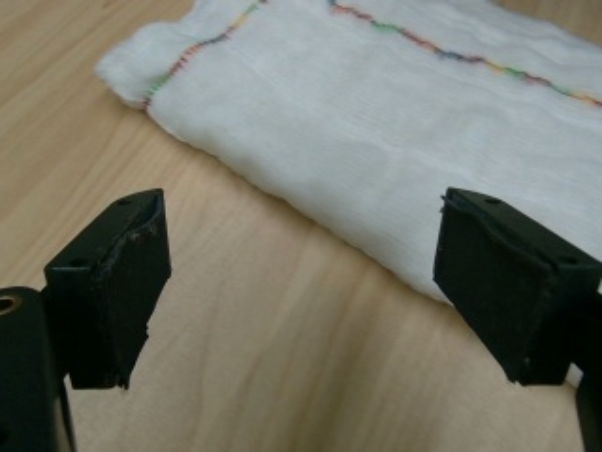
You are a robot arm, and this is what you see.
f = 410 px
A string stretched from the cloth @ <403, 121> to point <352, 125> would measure 1.9 centimeters.
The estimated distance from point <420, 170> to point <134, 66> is 12.7 centimeters.
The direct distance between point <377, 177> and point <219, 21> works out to 11.3 centimeters.
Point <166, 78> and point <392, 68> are 9.5 centimeters apart.
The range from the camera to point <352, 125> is 15.8 centimeters.
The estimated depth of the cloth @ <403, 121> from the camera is 15.8 centimeters.
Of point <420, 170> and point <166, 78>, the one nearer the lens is point <420, 170>.
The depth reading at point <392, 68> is 17.2 centimeters.
